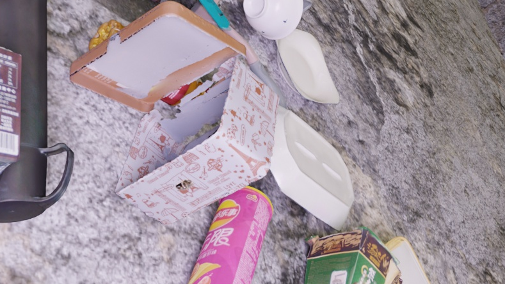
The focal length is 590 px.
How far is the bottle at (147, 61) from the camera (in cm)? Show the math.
Edges: (87, 67), (224, 46)
Real size ≈ 18.0 cm
Apparent size = sqrt((224 - 87)^2 + (67 - 46)^2) = 139 px
Depth = focal length * real size / apparent size = 590 * 18.0 / 139 = 76.4 cm
